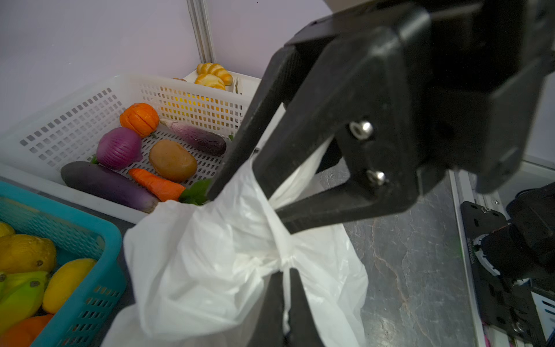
Q: Please tell me the depth of the spot at pixel (280, 332) as seen from the camera.
A: about 60 mm
Q: Give the 3D distance separating the spot at pixel (280, 332) and the spot at pixel (191, 101).
A: about 431 mm
Q: From the camera's point of view, how much farther is the spot at pixel (191, 101) than the spot at pixel (291, 219)?
A: about 324 mm
Q: Check if the spot at pixel (292, 230) is closer to camera than the spot at pixel (179, 19).
A: yes
